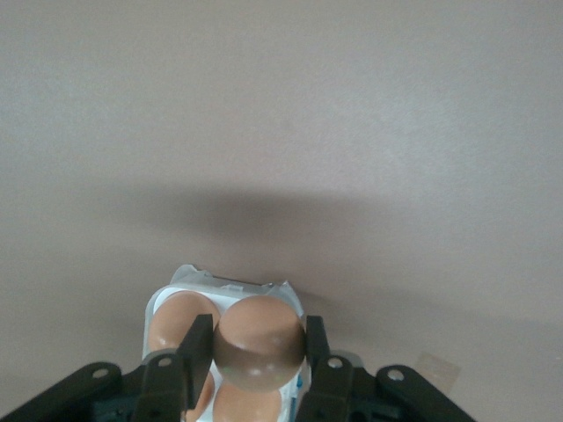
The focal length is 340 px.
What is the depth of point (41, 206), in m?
0.26
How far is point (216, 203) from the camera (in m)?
0.24
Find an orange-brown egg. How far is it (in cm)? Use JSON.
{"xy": [235, 404], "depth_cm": 20.1}
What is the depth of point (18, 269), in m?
0.27
